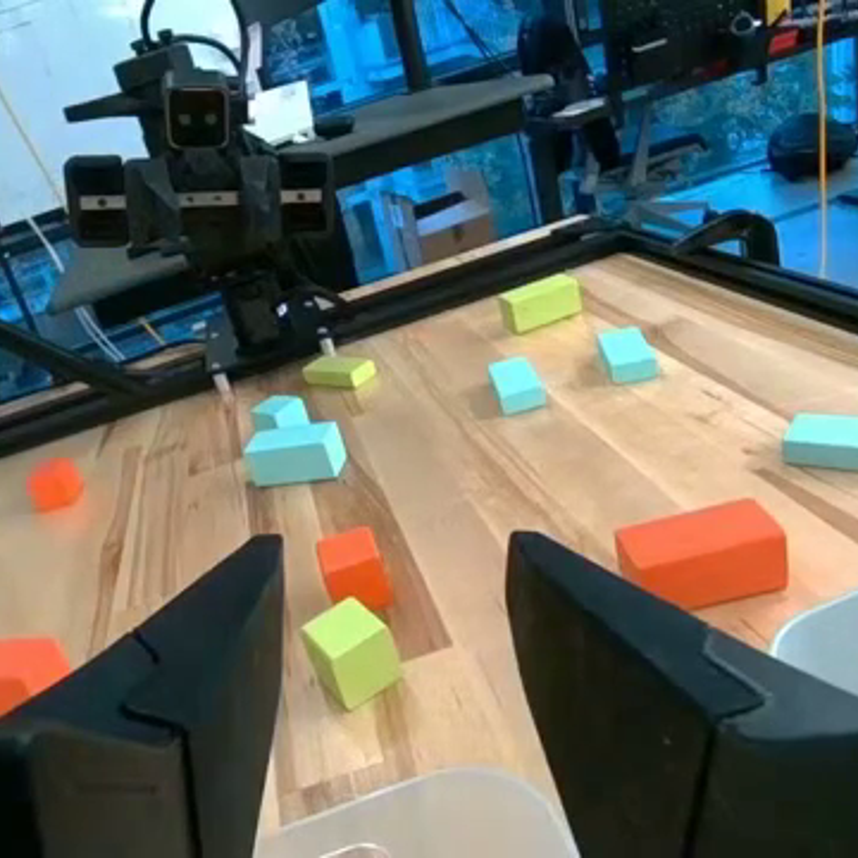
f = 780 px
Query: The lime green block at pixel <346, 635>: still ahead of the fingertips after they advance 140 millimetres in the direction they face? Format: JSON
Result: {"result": true}
